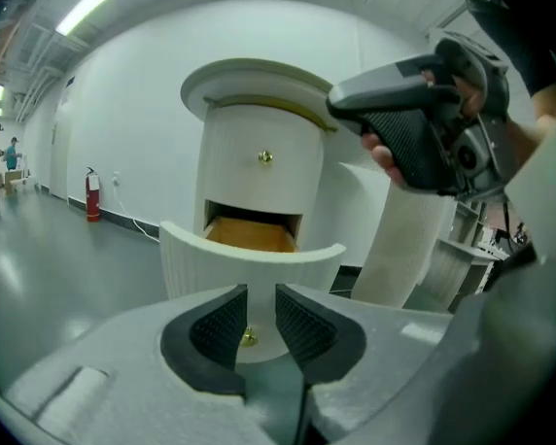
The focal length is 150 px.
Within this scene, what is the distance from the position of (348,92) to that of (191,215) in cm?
101.9

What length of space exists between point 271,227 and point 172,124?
0.96 m

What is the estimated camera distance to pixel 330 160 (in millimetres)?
808

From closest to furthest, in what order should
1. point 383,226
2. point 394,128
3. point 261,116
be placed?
1. point 394,128
2. point 261,116
3. point 383,226

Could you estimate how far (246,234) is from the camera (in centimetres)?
44.4

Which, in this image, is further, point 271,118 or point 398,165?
point 271,118

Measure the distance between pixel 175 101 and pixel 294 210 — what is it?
1.09 metres

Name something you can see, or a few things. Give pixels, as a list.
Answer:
- small drawer knob (250,336)

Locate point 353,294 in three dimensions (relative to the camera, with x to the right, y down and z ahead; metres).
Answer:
(0.423, 0.407, 0.738)

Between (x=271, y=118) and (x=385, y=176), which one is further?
(x=385, y=176)

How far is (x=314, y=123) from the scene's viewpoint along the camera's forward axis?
0.985 feet

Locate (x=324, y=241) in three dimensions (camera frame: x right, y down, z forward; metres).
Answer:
(0.307, 0.127, 0.955)

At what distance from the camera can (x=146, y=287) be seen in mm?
542

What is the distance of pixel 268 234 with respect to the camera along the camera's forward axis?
1.485 feet

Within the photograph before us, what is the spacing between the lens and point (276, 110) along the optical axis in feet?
0.84

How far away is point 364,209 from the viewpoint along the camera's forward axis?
2.971 ft

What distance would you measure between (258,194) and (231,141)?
0.13 metres

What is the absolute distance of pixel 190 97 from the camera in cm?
25.8
